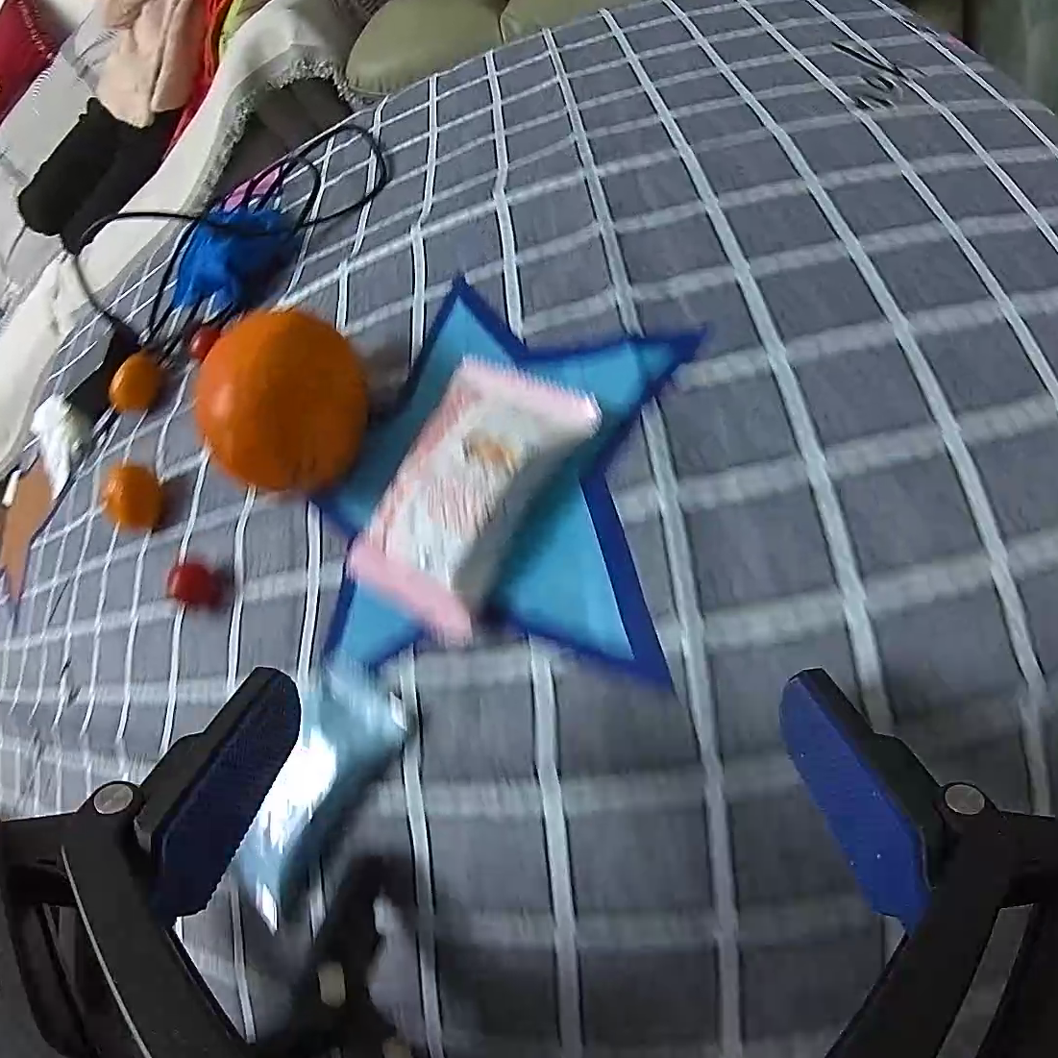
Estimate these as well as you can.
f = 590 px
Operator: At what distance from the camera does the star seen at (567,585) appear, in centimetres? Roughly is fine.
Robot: 16 centimetres
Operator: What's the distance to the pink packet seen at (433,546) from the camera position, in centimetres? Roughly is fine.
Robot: 17 centimetres
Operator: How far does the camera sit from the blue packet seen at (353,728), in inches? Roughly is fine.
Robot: 6 inches
